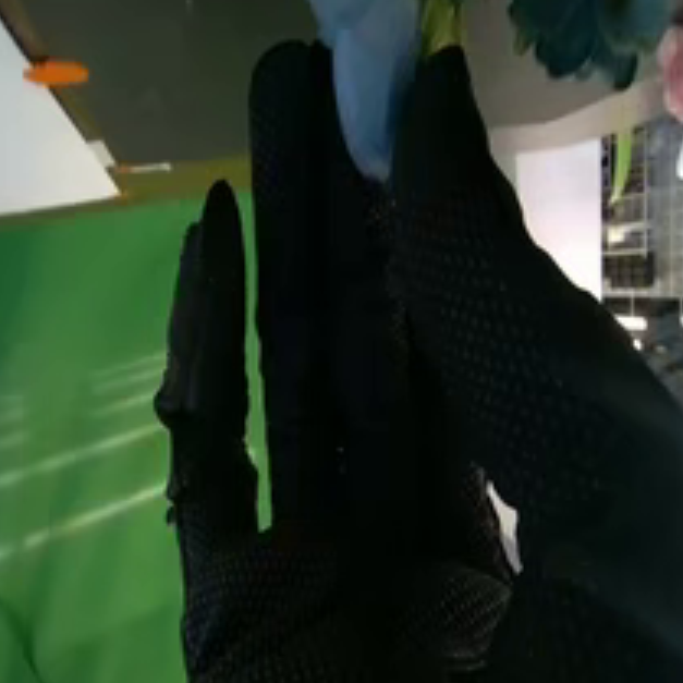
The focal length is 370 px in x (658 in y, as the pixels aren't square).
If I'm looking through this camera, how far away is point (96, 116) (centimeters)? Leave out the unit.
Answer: 18.2
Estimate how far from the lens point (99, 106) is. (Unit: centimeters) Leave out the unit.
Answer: 17.4
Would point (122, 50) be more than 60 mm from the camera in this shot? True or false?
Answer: true
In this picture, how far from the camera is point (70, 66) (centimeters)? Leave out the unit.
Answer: 14.1
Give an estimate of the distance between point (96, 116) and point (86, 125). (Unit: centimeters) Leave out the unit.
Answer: 1.2
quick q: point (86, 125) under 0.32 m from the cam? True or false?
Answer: true
